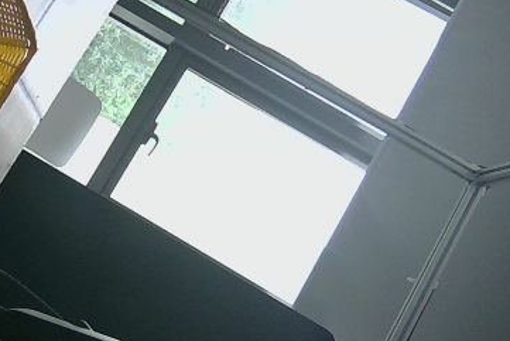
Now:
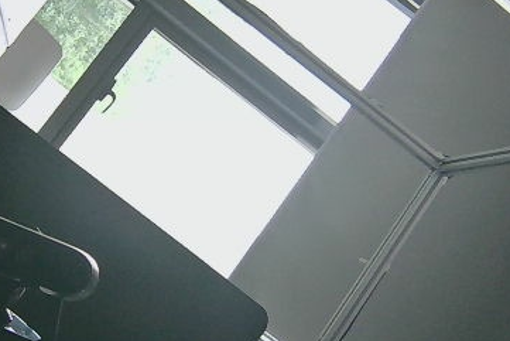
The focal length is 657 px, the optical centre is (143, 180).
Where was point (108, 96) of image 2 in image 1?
[151, 140]
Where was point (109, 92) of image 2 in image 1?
[152, 135]
